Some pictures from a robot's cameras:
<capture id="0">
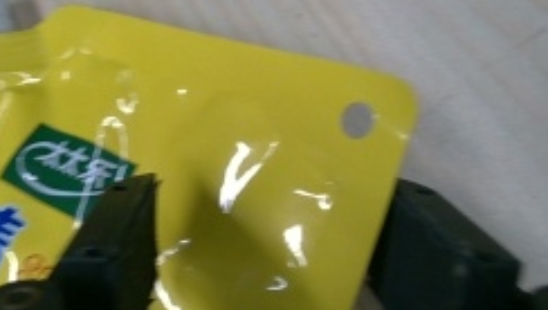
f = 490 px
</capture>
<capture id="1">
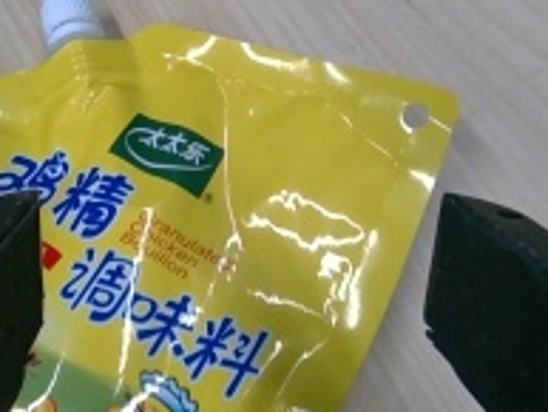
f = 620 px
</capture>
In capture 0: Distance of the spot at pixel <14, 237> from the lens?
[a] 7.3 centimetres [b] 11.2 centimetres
b
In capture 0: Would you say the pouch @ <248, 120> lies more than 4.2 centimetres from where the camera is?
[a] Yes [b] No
a
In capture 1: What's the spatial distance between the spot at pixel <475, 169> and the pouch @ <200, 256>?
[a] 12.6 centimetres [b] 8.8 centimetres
b
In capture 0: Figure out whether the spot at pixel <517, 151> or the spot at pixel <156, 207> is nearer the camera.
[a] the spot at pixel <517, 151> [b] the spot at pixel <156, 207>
b
